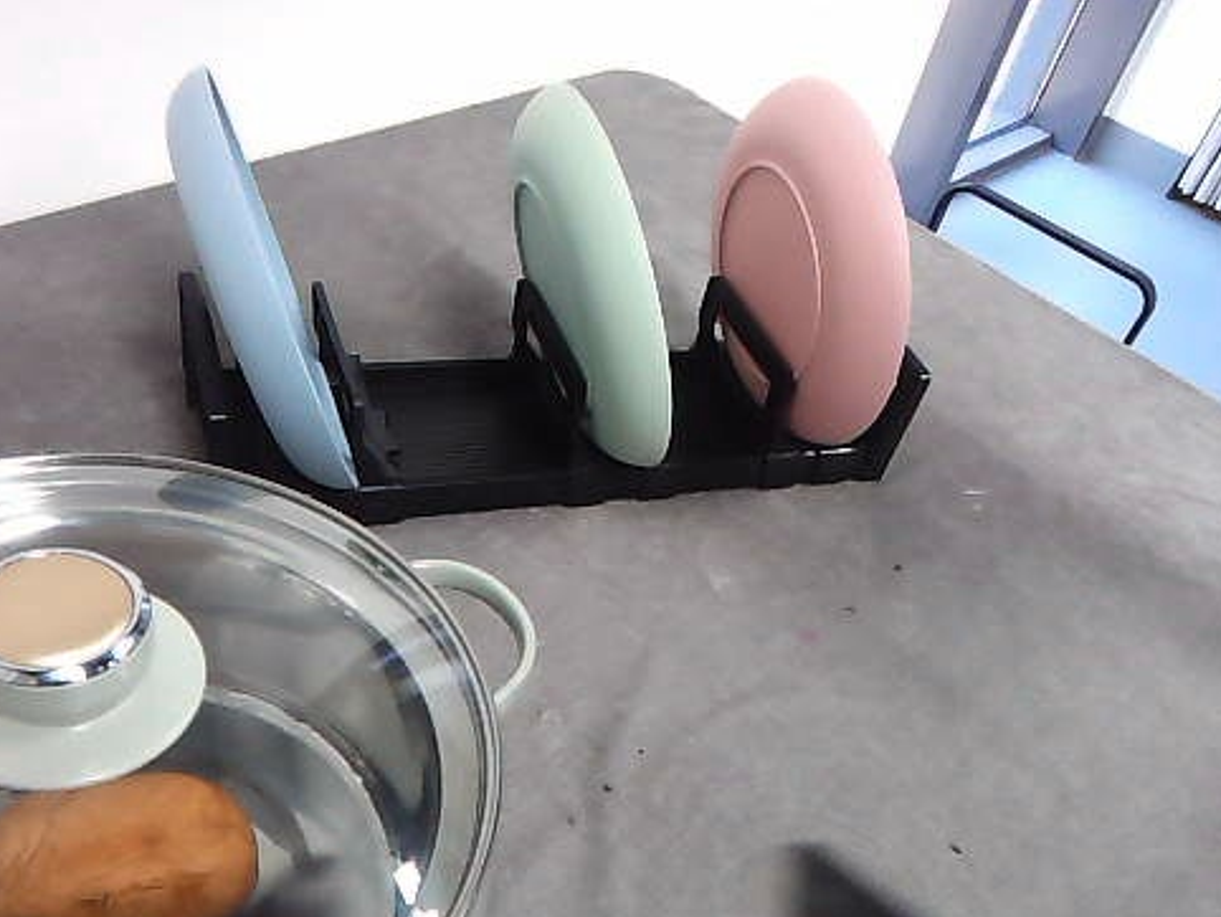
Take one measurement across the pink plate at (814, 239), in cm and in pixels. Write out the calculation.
True size ≈ 17.4 cm
Opposite edges: (752, 110), (887, 399)
Apparent size = sqrt((887 - 752)^2 + (399 - 110)^2) = 319 px
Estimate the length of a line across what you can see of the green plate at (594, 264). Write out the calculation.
True size ≈ 19.3 cm
Opposite edges: (540, 93), (638, 465)
Apparent size = sqrt((638 - 540)^2 + (465 - 93)^2) = 385 px
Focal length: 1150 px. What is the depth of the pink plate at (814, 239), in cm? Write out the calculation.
Distance = focal length * true size / apparent size = 1150 * 17.4 / 319 = 62.7 cm
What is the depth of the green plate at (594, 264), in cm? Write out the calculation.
Distance = focal length * true size / apparent size = 1150 * 19.3 / 385 = 57.6 cm
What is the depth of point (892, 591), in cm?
66.0
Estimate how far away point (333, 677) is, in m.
0.433
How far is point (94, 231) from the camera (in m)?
0.750
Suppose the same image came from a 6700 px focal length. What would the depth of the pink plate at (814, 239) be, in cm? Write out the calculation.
Distance = focal length * true size / apparent size = 6700 * 17.4 / 319 = 365.5 cm
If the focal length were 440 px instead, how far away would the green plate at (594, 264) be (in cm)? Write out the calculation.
Distance = focal length * true size / apparent size = 440 * 19.3 / 385 = 22.1 cm
